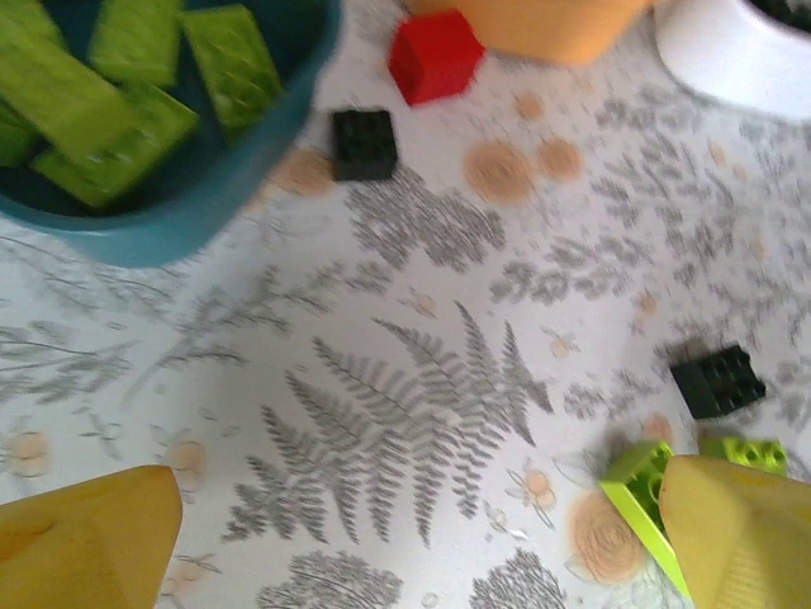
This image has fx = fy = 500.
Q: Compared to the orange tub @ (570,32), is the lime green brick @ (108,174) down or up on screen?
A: Down
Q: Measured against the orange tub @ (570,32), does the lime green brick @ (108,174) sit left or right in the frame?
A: Left
